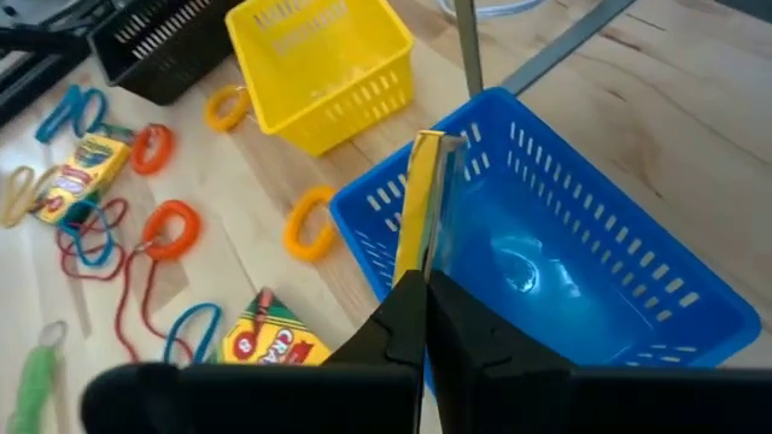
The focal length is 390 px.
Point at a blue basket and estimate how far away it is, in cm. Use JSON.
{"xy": [572, 264], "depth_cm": 21.6}
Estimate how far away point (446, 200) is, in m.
0.108
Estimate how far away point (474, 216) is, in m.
0.242
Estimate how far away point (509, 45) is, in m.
0.292
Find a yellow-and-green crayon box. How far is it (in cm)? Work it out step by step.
Pixel: (89, 169)
Edges: (50, 224), (113, 138)
Span in the image = √((113 - 50)² + (224 - 138)²) = 107 px
Physical span ≈ 9.9 cm
Distance = focal length × physical span / span in the image = 390 × 9.9 / 107 = 36.1 cm
